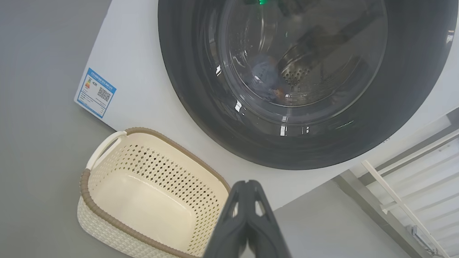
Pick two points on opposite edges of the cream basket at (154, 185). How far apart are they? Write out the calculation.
Physical size ≈ 23.4 cm
Opposite edges: (124, 253), (175, 142)
Size in pixels = sqrt((175 - 124)^2 + (253 - 142)^2) = 122 px
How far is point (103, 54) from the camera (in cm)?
42.6
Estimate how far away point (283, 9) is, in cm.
38.8
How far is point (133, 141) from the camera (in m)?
0.459
